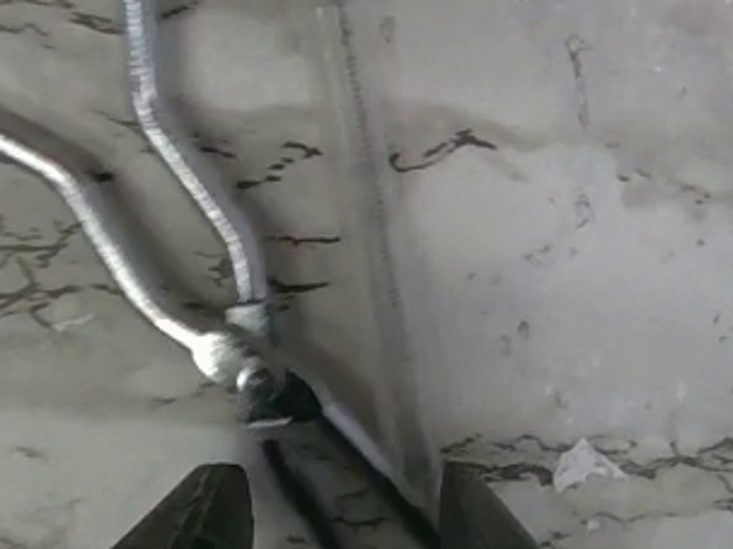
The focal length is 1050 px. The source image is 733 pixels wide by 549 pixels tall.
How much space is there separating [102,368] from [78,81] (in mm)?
41

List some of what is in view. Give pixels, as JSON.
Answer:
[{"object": "clear flat slide", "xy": [381, 252]}]

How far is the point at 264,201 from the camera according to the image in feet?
0.478

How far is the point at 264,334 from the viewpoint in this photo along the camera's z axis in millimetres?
150

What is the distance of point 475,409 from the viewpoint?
0.504 ft

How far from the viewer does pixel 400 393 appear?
0.153m

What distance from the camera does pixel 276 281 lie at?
149mm

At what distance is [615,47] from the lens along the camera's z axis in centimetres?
13.9

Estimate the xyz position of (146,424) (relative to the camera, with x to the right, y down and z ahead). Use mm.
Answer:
(-33, 22, 155)

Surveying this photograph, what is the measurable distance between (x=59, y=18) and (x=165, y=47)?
1.4 centimetres

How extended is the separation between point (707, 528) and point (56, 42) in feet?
0.385

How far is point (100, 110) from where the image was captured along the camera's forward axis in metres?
0.142

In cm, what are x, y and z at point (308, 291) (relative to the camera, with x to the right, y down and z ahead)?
(-0.8, 0.3, 14.9)

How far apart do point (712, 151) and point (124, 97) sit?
79 millimetres

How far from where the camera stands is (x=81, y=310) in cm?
15.0
